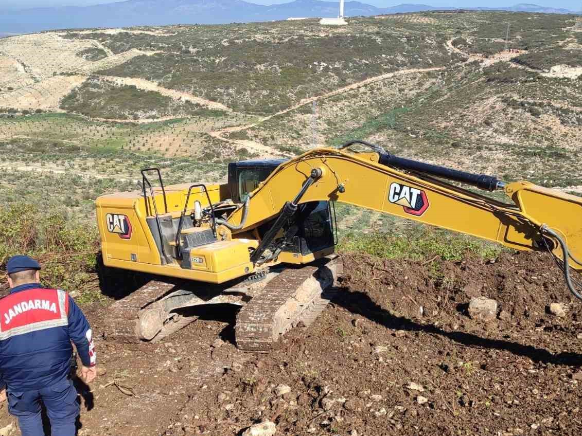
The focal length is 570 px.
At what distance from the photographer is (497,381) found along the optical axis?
6470 millimetres

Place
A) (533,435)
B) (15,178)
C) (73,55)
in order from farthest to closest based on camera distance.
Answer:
(73,55), (15,178), (533,435)

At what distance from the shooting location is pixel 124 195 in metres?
9.26

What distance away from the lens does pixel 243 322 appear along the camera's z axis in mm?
7664

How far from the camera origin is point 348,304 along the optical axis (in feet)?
31.0

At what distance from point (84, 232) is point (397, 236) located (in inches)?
309

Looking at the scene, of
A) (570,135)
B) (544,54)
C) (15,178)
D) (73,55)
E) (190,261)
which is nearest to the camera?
(190,261)

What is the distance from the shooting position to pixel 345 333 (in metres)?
8.18

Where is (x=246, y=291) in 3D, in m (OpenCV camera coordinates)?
(-0.67, 1.11, 8.58)

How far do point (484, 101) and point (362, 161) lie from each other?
140 ft

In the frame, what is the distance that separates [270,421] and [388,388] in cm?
147

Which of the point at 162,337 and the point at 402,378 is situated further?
the point at 162,337

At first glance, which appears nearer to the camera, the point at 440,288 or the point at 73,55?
the point at 440,288

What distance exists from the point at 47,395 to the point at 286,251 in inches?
173

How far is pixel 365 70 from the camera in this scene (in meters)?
63.9

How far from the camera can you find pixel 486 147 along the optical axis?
119ft

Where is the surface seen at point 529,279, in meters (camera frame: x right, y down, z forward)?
(3.98, 1.02, 9.32)

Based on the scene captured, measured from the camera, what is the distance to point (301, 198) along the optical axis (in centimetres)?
751

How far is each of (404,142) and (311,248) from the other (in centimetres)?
3225

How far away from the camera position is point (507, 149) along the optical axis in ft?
117

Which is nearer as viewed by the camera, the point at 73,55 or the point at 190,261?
the point at 190,261

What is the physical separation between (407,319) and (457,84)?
50.5 m

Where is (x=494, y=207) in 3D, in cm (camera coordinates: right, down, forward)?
(217, -11, 599)
